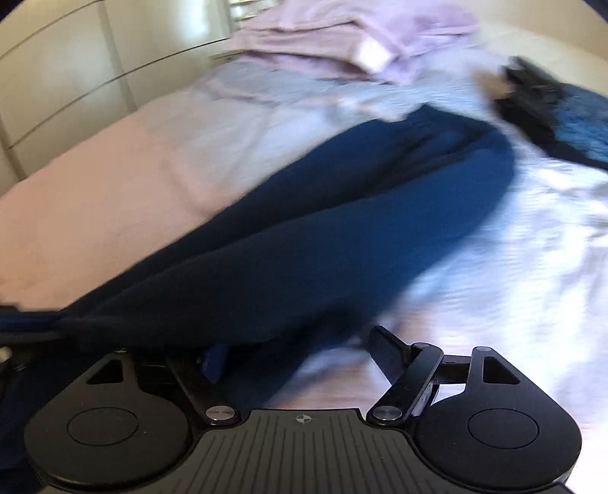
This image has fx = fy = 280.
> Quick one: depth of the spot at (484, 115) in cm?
35.7
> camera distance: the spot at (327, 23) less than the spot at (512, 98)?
no
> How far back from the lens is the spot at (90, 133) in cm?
111.4
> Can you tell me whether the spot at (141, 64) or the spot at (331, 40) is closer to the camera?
spot at (331, 40)
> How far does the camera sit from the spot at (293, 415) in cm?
5.7
